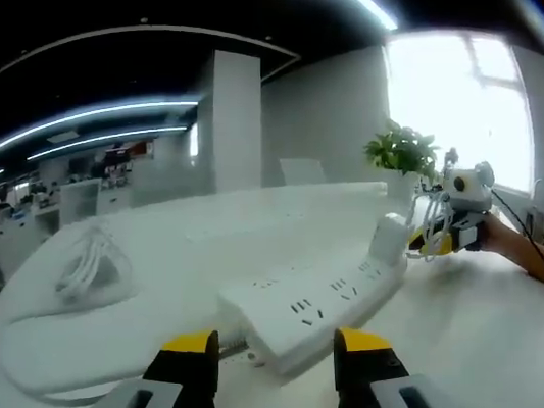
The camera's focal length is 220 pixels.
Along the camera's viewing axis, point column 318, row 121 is 2.76 m out.
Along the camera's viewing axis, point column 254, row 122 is 2.96 m out.
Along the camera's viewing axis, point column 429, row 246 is 0.21 m out.
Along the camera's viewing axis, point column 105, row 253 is 0.21 m out.
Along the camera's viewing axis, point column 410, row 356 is 0.11 m out.
